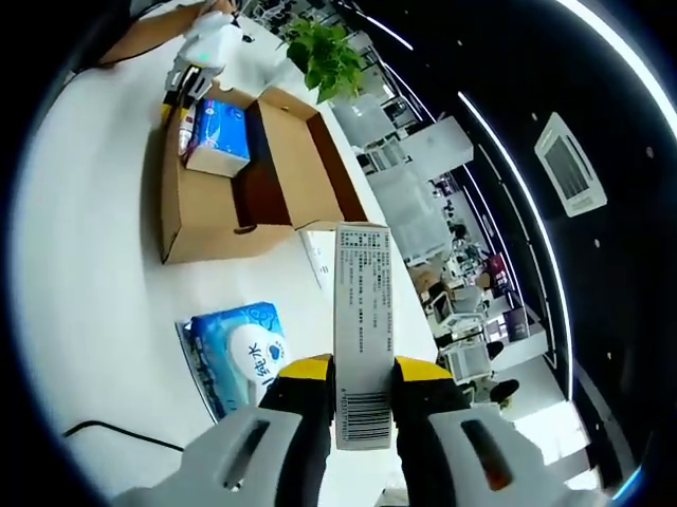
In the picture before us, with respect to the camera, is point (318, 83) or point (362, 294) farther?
point (318, 83)

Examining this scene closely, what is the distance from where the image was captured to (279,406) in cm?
6.4

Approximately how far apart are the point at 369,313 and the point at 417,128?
551.2 cm

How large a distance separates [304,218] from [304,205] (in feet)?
0.087

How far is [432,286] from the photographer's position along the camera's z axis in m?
2.543

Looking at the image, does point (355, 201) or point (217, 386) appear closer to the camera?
point (217, 386)

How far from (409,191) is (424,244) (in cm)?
27.8

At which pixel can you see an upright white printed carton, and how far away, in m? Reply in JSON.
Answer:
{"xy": [362, 327], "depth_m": 0.095}

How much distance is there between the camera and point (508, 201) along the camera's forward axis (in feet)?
12.736

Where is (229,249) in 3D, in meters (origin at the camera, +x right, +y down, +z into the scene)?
(-0.155, -0.010, 0.245)

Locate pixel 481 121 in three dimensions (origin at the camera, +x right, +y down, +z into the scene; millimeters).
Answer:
(2292, -2445, 2978)

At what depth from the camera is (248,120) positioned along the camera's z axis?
321 mm

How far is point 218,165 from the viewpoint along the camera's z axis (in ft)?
0.922

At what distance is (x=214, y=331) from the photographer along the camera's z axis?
172 mm

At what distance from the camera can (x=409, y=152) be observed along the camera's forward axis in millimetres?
4611

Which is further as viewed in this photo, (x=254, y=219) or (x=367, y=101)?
(x=367, y=101)

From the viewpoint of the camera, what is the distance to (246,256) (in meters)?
0.300

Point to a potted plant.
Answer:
(323,58)

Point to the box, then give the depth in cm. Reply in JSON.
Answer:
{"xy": [212, 226], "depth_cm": 17.6}

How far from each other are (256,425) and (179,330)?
0.672 feet
